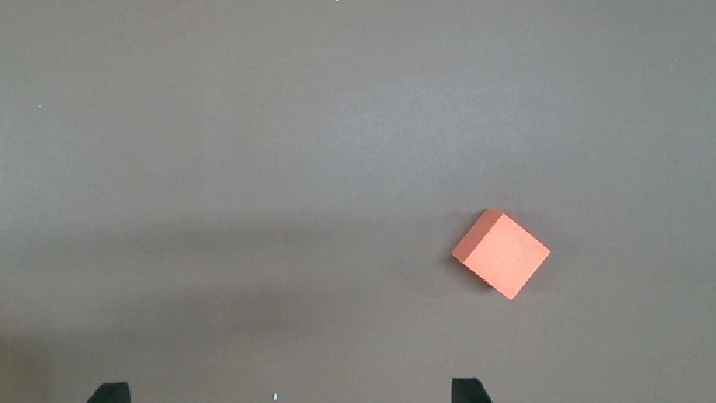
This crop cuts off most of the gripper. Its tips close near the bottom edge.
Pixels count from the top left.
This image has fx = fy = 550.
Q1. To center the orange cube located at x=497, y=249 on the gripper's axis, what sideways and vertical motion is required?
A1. right 0.175 m, then down 0.036 m

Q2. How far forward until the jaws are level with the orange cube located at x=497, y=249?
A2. about 0.349 m

